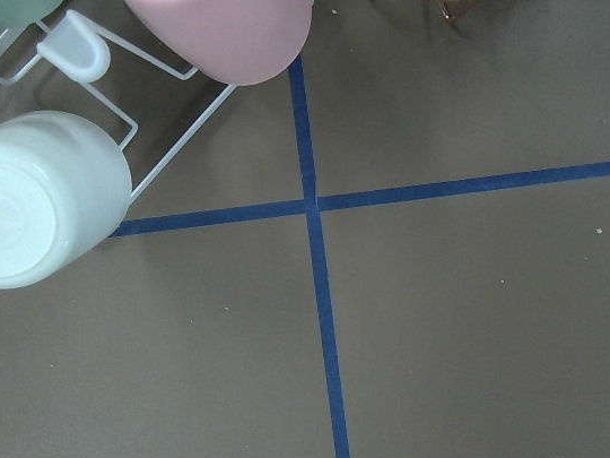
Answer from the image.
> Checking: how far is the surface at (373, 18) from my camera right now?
~13.8 inches
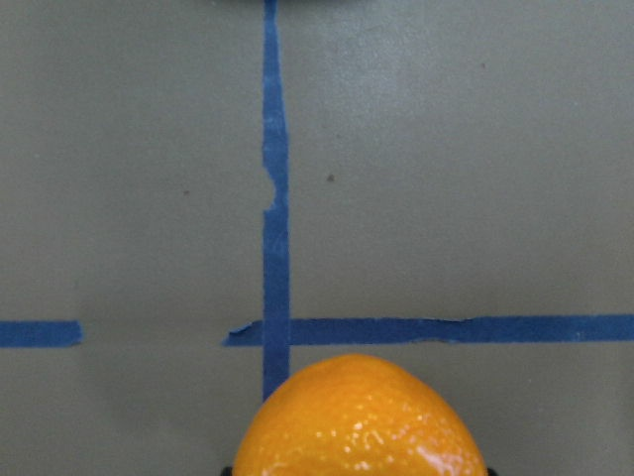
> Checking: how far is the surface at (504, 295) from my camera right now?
~6.8 inches
